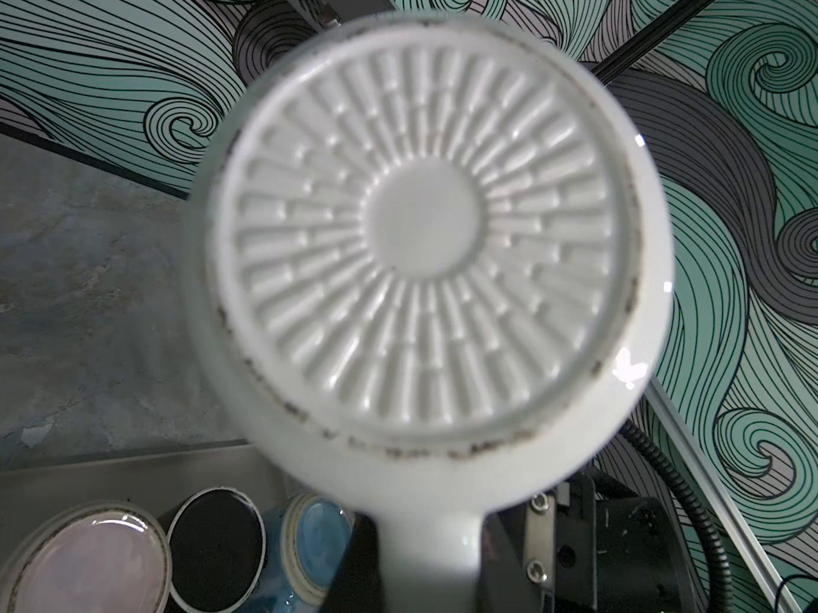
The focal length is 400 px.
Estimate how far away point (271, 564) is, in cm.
7.1
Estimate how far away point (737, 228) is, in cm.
62.3
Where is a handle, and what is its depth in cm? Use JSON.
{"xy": [432, 547], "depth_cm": 6.6}
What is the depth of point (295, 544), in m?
0.082
